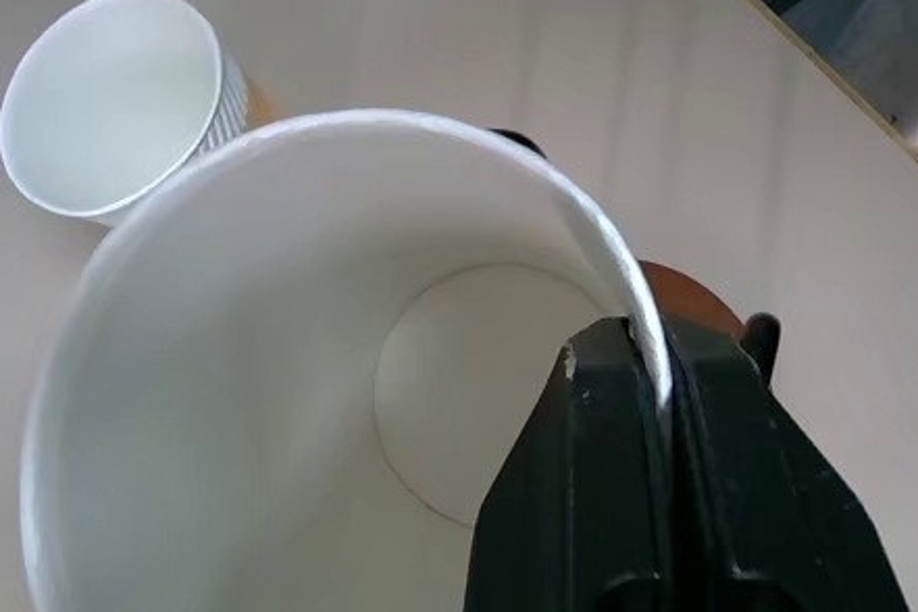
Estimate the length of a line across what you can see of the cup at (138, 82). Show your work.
Actual size ~ 7.3 cm
Edge pixels: (11, 176), (211, 30)
Apparent size = sqrt((211 - 11)**2 + (176 - 30)**2) = 248 px
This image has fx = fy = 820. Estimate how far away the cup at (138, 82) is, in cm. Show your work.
Depth = focal length * actual size / apparent size = 820 * 7.3 / 248 = 24.1 cm
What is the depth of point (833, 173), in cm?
27.4
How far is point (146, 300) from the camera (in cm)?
9.5
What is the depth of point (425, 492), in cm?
16.0
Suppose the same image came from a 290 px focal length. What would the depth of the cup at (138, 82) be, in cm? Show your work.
Depth = focal length * actual size / apparent size = 290 * 7.3 / 248 = 8.5 cm
